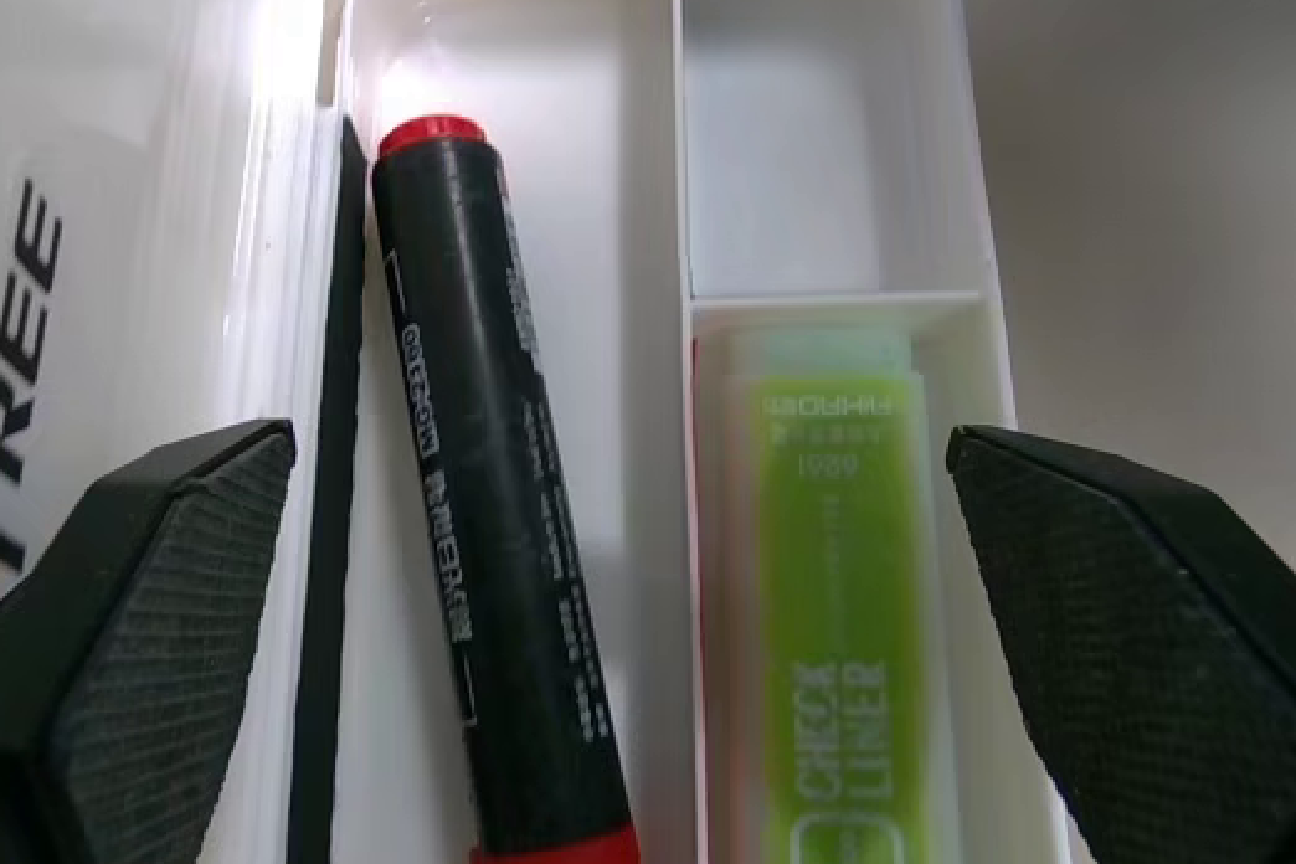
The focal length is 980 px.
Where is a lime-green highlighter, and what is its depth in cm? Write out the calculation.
Location: (845, 803)
Edges: (734, 650), (943, 648)
Size in the image = sqrt((943 - 734)^2 + (650 - 648)^2) = 209 px
Real size: about 2.5 cm
Distance from the camera = focal length * real size / size in the image = 980 * 2.5 / 209 = 11.7 cm
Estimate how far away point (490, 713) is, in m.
0.114
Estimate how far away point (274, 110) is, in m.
0.136
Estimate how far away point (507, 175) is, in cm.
15.1
